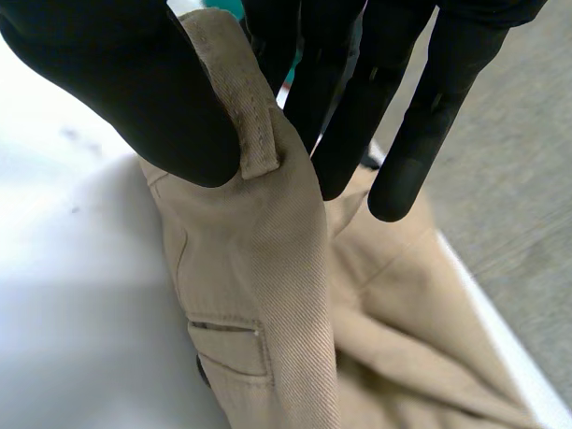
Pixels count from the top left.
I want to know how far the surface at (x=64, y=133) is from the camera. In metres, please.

0.207 m or so.

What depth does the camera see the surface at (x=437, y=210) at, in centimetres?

Maybe 74.6 cm.

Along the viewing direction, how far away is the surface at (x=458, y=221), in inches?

Around 28.1 in.

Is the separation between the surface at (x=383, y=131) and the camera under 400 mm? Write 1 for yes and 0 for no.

0

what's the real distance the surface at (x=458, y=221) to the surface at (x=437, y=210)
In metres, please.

I get 0.046 m.

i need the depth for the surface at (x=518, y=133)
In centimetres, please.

Its depth is about 67.1 cm.

